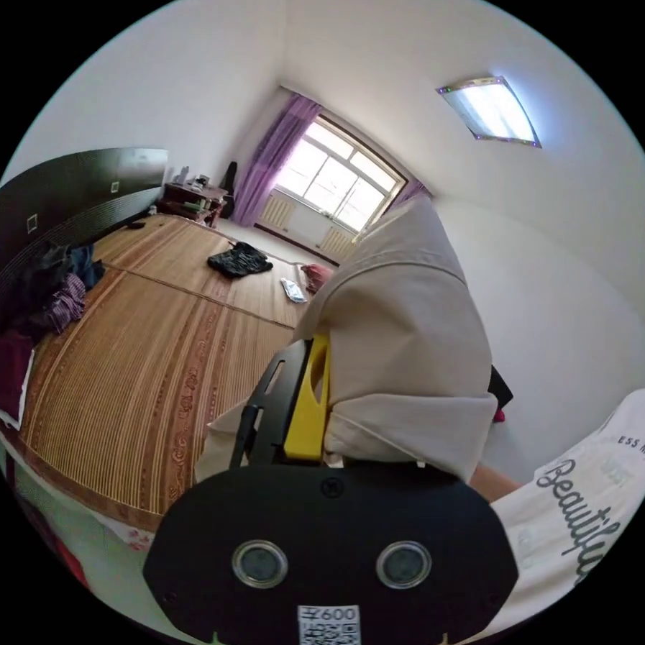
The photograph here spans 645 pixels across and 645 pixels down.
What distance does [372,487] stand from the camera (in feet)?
0.142

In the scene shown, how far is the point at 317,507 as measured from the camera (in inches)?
1.54

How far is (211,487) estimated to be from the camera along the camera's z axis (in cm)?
4.2

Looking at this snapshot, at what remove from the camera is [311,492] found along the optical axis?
43mm

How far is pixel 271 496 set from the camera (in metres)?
0.041

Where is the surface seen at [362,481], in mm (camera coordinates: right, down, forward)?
(11, 44, 45)

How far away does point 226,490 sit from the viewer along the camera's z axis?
0.042 metres

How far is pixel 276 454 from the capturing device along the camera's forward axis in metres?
0.060

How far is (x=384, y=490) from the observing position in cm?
4.2

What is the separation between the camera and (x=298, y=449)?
0.202 feet
